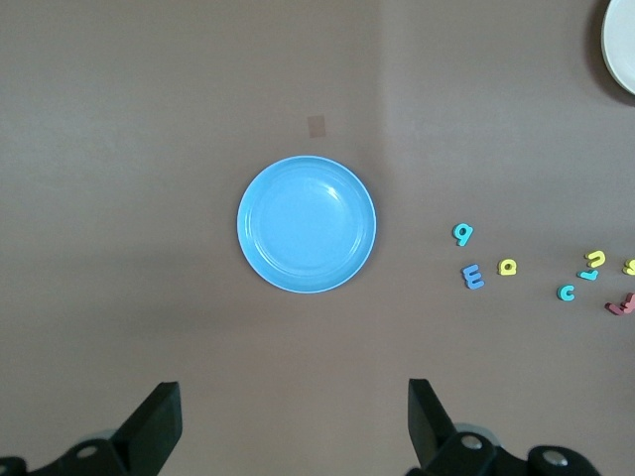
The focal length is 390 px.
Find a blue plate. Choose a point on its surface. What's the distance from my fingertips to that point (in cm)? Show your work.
Where the fingertips would meet: pixel (296, 387), depth ≈ 16.4 cm
Blue plate: pixel (308, 222), depth ≈ 56.9 cm
Forward = object depth - fingertip depth = 56.9 - 16.4 = 40.5 cm
Right of the fingertips ≈ -0.8 cm
Down from the fingertips ≈ -9.1 cm
Total distance = √(forward² + right² + down²) = √(40.5² + (-0.8)² + (-9.1)²) = 41.5 cm
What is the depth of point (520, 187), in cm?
57.5
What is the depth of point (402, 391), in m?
0.617
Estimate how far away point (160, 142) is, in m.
0.550
